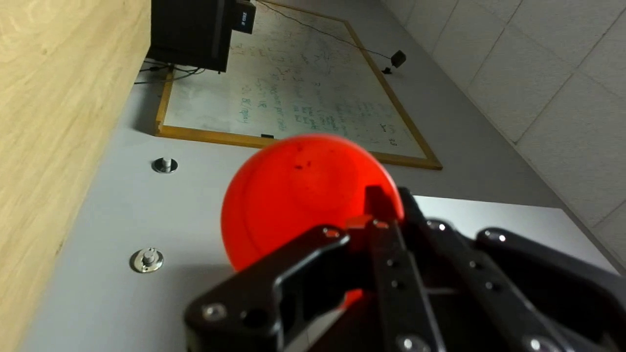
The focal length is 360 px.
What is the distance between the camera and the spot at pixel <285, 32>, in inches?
The range from the camera to the spot at pixel <285, 32> is 85.3 in.
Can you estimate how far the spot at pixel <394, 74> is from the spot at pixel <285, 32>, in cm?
From the spot at pixel <285, 32> to the spot at pixel <394, 74> it is 70.2 cm.
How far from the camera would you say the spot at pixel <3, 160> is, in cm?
The spot at pixel <3, 160> sits 33.4 cm from the camera.
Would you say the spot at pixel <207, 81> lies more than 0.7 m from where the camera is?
yes
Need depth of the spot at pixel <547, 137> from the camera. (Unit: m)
The spot at pixel <547, 137> is at a depth of 1.648 m.
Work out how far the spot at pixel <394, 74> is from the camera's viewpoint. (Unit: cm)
Looking through the camera, the spot at pixel <394, 74> is about 214.4 cm away.
